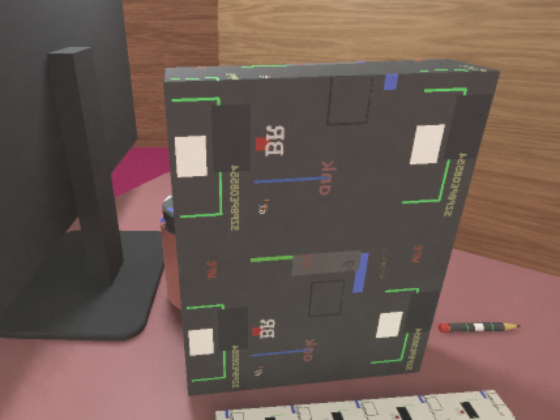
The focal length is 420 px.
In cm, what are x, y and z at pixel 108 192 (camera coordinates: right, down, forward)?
(-20.3, -2.1, 47.7)

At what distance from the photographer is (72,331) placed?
42.1 centimetres

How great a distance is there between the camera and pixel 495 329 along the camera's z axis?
48.1 cm

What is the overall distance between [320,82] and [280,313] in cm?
18.8

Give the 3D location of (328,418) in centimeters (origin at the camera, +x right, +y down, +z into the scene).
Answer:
(3.8, 17.2, 35.8)

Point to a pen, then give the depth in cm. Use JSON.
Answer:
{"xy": [475, 326], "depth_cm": 47.8}

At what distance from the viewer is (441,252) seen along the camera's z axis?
36.0 cm

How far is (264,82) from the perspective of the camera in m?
0.264

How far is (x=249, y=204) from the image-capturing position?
30.0 cm

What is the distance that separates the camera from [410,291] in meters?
0.373

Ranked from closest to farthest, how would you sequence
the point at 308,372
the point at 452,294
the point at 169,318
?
the point at 308,372
the point at 169,318
the point at 452,294

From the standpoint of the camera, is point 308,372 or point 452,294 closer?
point 308,372

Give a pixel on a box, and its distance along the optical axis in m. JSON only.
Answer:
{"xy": [317, 213], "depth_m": 0.317}

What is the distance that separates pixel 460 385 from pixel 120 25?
2.039 ft

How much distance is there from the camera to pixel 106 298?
1.549 ft

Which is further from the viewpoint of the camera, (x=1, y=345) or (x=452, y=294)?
(x=452, y=294)

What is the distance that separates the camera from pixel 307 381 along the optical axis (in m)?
0.399

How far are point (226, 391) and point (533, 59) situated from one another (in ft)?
2.134

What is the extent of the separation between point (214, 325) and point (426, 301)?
18.3 centimetres
